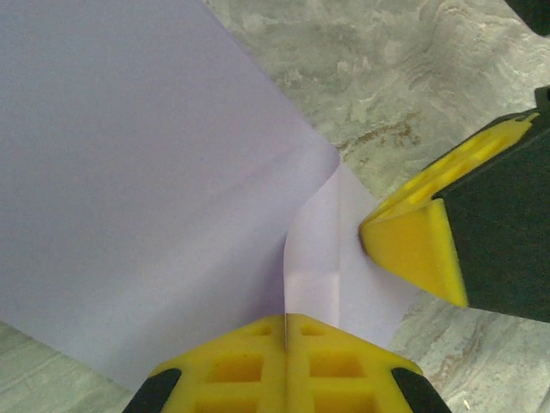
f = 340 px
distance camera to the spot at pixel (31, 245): 3.3 inches
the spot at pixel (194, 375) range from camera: 2.4 inches
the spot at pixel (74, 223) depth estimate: 3.5 inches
